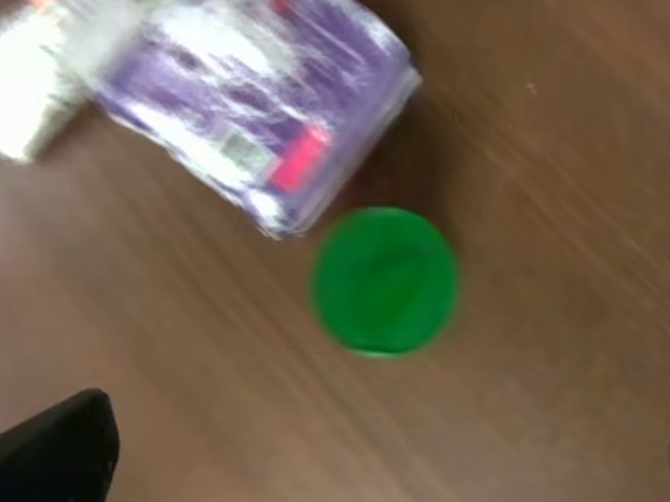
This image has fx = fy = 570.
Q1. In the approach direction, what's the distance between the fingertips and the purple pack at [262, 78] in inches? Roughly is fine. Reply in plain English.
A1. To be level with the purple pack at [262, 78], the gripper must still advance 9 inches.

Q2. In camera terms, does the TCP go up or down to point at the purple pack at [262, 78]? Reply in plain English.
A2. In this camera frame, the fingers aim at the purple pack at [262, 78] once they move up.

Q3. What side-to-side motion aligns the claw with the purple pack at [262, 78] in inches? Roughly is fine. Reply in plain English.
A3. In the left-right direction, the purple pack at [262, 78] is displaced from the claw by 3 inches left.

